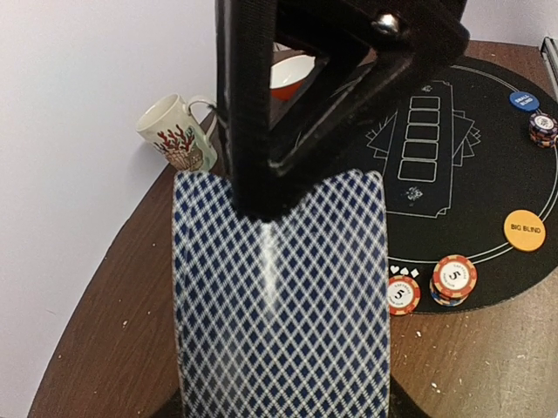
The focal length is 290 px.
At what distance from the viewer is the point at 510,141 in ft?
0.967

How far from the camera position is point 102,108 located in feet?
1.491

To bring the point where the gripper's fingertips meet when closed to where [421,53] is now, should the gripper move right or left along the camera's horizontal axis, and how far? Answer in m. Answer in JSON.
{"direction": "right", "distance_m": 0.032}

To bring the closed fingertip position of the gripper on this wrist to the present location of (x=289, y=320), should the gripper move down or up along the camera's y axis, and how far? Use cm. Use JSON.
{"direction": "up", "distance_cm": 2.8}

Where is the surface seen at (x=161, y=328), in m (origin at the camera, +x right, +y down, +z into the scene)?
(-0.168, 0.149, 0.349)

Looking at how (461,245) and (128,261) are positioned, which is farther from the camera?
(128,261)

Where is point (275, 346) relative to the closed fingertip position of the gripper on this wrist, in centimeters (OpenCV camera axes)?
(-0.4, -2.2, -2.9)

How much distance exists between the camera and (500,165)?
285mm

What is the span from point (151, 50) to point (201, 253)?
0.621 meters

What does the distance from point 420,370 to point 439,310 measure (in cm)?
5.8

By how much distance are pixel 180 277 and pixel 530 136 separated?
0.417 meters

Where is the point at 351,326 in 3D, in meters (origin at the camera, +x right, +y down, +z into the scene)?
(0.015, 0.025, 0.064)

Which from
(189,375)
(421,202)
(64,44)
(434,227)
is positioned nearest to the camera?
(189,375)

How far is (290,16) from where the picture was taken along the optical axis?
0.301ft

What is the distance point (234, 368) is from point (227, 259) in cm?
2.7

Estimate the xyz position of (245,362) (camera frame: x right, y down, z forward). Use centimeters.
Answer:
(-1.0, 3.5, 6.4)

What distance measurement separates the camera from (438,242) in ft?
0.890

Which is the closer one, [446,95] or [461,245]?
[461,245]

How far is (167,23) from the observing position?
1.678 ft

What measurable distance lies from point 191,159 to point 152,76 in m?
0.239

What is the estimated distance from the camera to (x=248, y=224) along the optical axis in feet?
0.247

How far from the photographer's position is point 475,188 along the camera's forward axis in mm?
285

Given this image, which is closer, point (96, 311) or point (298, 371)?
point (298, 371)

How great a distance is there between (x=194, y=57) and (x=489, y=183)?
0.639 metres

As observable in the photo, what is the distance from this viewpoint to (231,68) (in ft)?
0.193

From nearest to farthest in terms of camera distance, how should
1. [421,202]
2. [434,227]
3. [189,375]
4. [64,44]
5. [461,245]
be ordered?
[189,375] → [461,245] → [434,227] → [421,202] → [64,44]

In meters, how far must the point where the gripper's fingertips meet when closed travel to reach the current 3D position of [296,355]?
0.036
